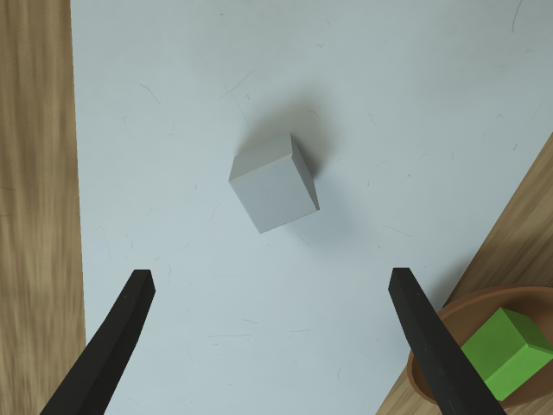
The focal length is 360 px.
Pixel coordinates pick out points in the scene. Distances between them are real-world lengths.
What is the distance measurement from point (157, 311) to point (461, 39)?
23.3 centimetres

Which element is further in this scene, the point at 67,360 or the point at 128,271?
the point at 67,360

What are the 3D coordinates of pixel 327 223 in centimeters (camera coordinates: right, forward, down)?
(3.0, 21.1, 0.9)

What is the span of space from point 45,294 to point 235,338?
0.425 feet

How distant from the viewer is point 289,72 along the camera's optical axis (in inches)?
6.65

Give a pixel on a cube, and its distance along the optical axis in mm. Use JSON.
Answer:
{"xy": [274, 183], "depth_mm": 163}

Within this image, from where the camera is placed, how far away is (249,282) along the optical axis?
0.23 meters

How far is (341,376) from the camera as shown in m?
0.28

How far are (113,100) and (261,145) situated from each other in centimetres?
7.4

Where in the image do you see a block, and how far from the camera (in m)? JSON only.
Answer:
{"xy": [507, 351], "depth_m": 0.222}

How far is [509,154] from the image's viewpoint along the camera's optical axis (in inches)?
7.48

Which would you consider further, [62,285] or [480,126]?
[62,285]

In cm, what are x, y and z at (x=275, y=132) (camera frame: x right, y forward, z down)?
(-0.1, 18.3, -3.8)

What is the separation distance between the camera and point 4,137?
0.19 m

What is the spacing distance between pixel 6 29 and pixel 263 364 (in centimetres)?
25.1

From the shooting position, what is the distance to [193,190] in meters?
0.20

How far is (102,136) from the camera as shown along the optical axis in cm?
18.4

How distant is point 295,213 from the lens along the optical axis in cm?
17.0

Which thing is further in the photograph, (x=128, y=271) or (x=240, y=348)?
(x=240, y=348)
